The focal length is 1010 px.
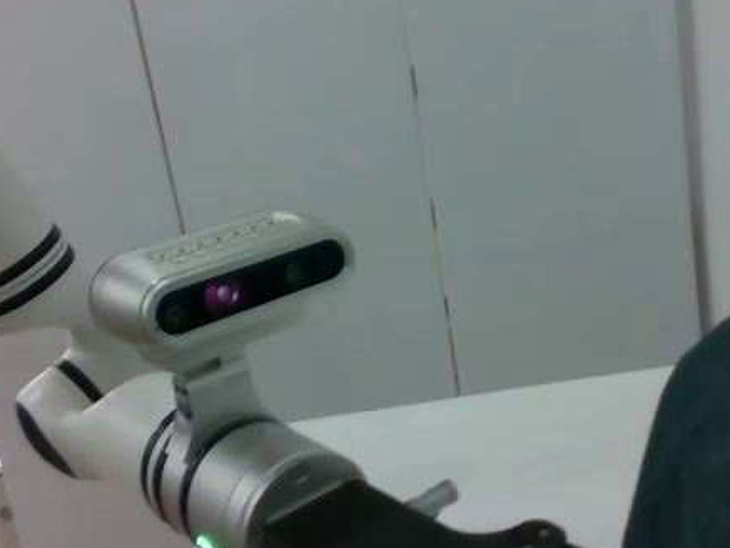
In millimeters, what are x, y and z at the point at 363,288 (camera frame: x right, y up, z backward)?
(-2, -19, -1319)

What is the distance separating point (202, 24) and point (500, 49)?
0.358 metres

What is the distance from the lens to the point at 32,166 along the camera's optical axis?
4.436 ft

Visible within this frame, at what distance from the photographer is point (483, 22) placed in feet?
3.878

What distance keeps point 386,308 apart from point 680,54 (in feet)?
1.569

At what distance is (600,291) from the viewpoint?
1.254 meters

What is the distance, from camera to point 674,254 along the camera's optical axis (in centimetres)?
121.9

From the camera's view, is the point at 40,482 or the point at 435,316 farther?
the point at 40,482

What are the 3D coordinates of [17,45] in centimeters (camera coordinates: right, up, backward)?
(-43.0, 28.3, -129.3)

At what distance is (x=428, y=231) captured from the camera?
1.270 meters

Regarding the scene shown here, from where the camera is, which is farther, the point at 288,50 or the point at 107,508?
the point at 107,508

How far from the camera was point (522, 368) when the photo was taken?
1312 mm

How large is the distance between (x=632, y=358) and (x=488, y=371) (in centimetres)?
18.6

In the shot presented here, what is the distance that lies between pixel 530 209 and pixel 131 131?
1.677ft

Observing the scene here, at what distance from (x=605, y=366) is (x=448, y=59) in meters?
0.440

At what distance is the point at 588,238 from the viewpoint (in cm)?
123.3

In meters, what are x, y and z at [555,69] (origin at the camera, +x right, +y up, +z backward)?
(0.224, 0.241, -1.183)

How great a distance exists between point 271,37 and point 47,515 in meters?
0.960

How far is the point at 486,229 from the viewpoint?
1.253 metres

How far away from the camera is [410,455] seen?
0.655m
